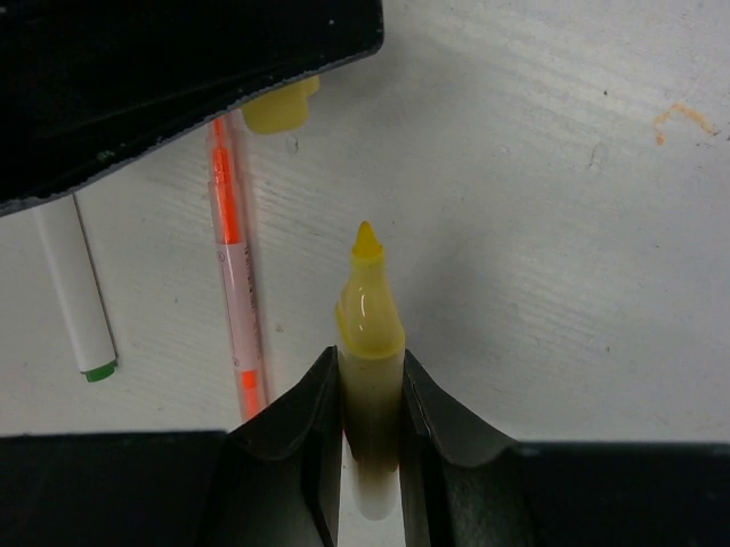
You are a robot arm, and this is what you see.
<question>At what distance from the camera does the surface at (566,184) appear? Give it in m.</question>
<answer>~0.131 m</answer>
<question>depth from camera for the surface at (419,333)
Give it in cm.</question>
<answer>~15.6 cm</answer>
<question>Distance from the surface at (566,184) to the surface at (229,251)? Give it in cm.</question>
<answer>~10.7 cm</answer>
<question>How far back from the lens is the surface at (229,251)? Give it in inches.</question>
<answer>~5.8 in</answer>
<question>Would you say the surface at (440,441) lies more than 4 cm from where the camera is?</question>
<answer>yes</answer>
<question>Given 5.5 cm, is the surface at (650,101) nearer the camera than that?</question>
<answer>no</answer>
